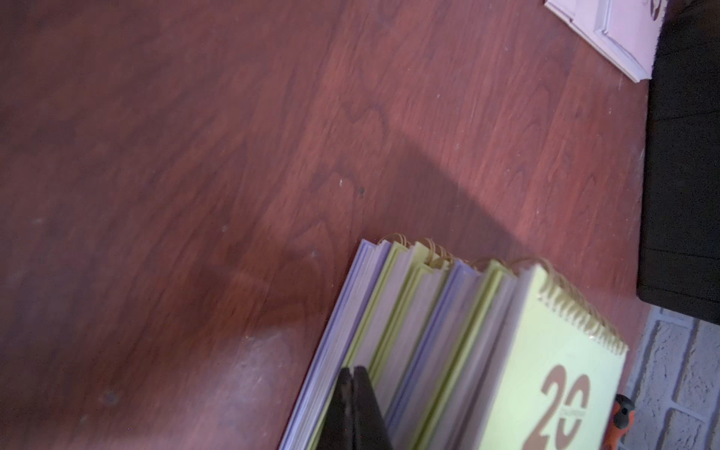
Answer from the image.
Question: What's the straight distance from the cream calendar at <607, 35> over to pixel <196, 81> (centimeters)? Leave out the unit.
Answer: 31.8

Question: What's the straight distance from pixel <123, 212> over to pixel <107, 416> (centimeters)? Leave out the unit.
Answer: 6.5

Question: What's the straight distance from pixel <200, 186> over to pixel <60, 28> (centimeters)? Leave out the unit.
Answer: 4.9

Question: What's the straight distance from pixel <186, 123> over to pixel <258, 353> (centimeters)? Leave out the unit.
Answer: 8.7

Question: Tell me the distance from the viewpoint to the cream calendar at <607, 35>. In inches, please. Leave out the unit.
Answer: 8.5

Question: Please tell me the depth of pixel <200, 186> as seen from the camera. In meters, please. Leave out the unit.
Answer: 0.088

